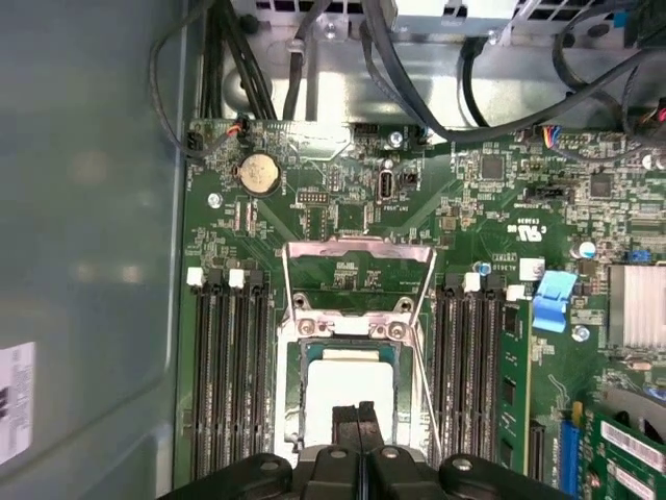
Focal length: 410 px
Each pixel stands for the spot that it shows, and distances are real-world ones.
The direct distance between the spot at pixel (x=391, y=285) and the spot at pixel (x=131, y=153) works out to 13.6cm.
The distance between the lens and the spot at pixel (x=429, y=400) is 21.3cm.
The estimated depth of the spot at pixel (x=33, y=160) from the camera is 11.3cm.
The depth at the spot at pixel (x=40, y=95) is 11.5cm.
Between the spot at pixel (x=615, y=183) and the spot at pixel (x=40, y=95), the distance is 25.5cm.
